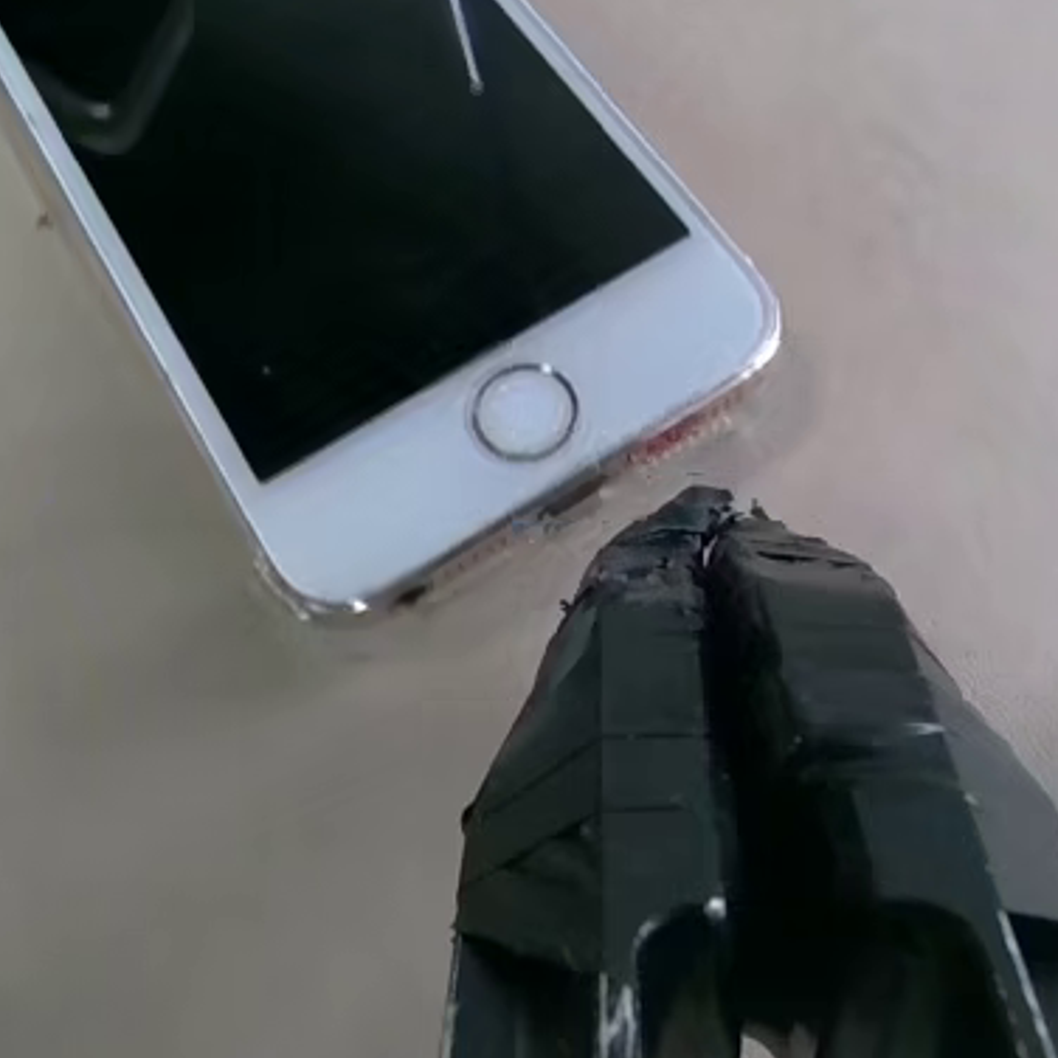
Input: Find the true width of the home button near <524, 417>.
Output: 11 mm
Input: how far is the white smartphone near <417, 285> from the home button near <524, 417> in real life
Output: 20 mm
